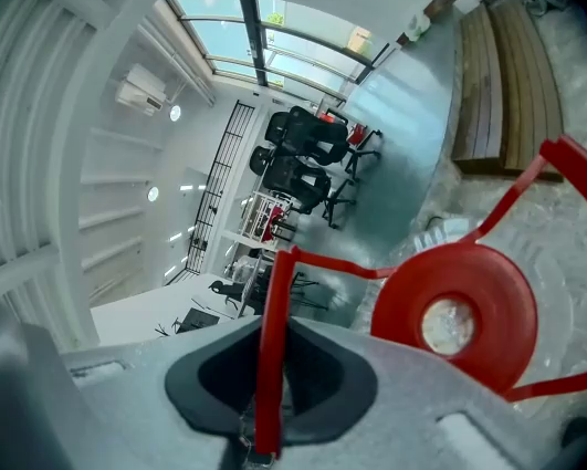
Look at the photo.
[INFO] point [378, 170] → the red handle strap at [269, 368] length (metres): 1.79
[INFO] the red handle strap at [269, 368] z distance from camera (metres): 0.08
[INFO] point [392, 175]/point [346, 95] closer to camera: point [392, 175]
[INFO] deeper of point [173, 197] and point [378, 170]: point [173, 197]
